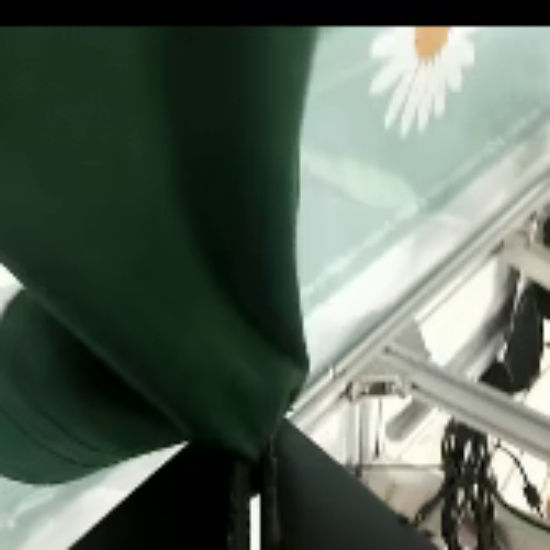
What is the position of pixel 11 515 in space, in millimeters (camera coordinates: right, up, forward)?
(-106, -97, 311)

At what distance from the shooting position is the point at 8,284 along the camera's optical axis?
0.271 metres

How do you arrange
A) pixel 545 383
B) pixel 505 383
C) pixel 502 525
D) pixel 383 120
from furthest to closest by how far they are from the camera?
pixel 545 383
pixel 505 383
pixel 502 525
pixel 383 120

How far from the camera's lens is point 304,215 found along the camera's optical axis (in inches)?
15.85

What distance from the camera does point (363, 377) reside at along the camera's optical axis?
0.486m

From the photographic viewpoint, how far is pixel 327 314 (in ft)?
1.510

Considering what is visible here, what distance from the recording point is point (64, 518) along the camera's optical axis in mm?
337

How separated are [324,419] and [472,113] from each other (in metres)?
0.216

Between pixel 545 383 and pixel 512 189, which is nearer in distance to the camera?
pixel 512 189

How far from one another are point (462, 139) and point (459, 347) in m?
0.204

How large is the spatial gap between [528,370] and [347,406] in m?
0.287

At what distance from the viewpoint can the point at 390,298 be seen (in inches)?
20.34

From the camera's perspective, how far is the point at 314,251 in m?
0.423

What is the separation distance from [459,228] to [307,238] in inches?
7.48

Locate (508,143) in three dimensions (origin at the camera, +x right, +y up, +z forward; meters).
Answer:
(0.167, 0.094, 0.574)

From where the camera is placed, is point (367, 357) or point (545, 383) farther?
point (545, 383)

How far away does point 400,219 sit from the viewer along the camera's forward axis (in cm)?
48.7

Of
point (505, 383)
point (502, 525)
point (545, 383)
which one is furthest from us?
point (545, 383)

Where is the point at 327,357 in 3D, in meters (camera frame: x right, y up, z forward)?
(0.032, -0.050, 0.480)

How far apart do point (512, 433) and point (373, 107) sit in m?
0.195

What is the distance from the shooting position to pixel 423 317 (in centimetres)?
54.9

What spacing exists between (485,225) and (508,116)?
8.3 centimetres

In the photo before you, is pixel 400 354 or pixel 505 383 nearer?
pixel 400 354
